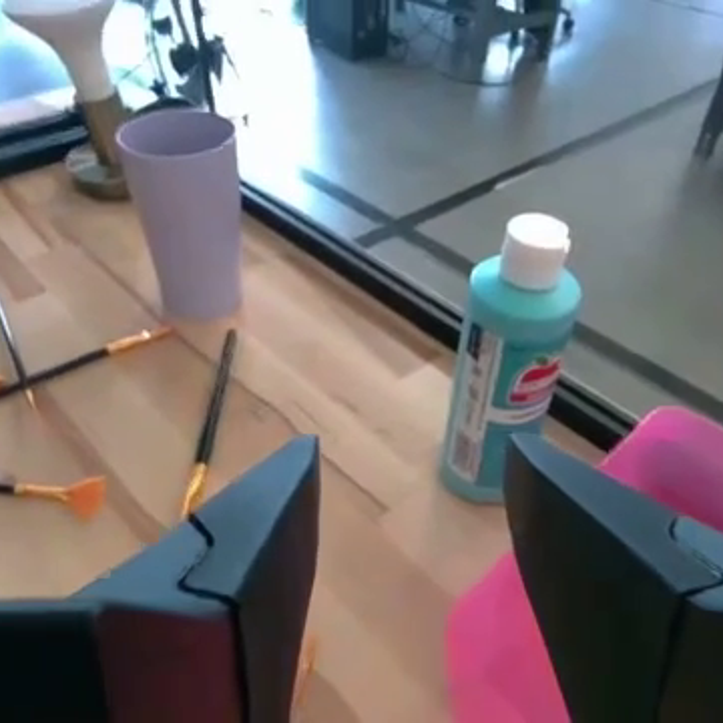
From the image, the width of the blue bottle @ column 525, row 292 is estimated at 5 cm.
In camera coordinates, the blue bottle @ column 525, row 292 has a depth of 28 cm.
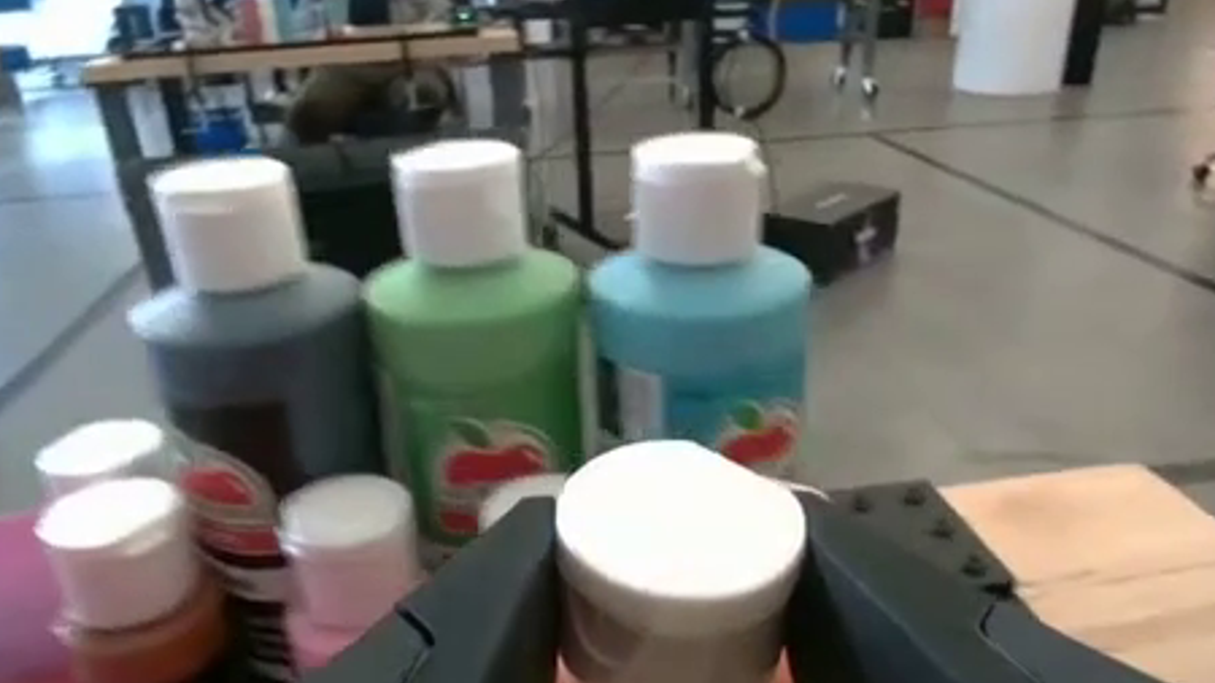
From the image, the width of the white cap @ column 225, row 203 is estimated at 3 cm.
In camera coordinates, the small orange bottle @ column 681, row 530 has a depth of 9 cm.
